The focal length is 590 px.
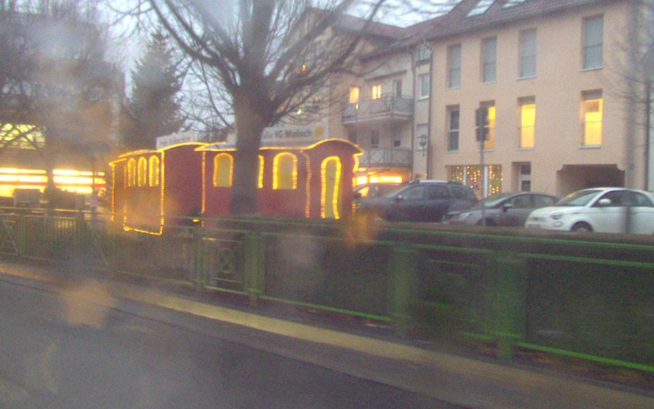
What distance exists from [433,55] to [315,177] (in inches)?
780

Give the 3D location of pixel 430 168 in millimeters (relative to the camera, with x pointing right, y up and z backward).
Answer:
(5154, 1759, -29094)

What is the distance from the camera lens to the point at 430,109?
29135 millimetres

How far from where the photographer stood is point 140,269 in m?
8.67

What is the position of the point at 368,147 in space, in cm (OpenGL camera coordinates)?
(263, 345, -3644)

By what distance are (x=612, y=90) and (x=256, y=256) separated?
20.0 meters

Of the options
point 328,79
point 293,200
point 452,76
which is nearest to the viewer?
point 328,79

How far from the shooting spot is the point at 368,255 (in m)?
5.74

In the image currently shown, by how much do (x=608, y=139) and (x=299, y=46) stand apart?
18409 millimetres

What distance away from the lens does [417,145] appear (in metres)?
32.5

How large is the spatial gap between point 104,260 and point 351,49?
5.02 m

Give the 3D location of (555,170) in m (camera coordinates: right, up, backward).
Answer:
(9.40, 1.36, -24.02)

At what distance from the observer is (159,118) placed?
23.4 m

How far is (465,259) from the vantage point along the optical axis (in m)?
5.05

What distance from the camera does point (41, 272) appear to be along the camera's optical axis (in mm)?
9512

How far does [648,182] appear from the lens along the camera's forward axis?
21497mm

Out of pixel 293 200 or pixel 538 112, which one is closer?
pixel 293 200

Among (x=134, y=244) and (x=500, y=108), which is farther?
(x=500, y=108)

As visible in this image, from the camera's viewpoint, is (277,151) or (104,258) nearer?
(104,258)

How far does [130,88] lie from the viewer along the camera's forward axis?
23.1 meters

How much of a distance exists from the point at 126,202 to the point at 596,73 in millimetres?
18001

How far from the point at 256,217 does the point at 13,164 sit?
4071cm

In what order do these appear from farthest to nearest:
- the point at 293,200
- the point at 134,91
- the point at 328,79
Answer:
the point at 134,91 → the point at 293,200 → the point at 328,79
